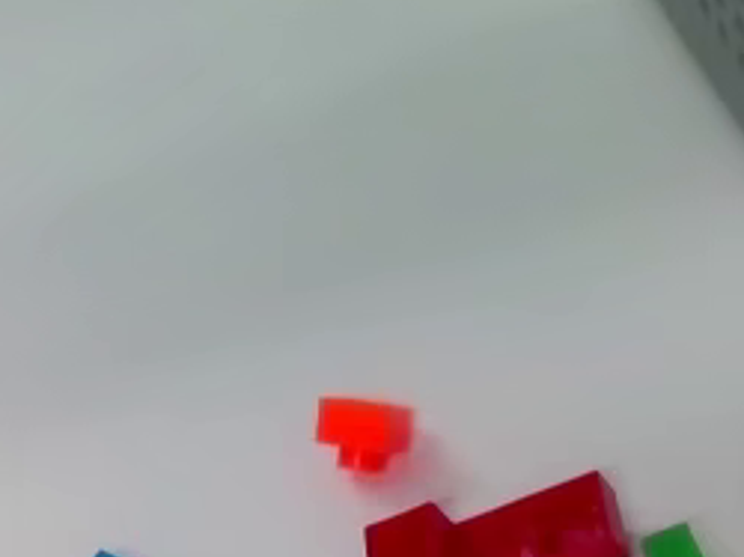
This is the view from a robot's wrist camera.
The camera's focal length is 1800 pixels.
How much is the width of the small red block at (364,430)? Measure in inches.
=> 0.8 inches.
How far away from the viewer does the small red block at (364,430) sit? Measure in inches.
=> 14.6 inches.
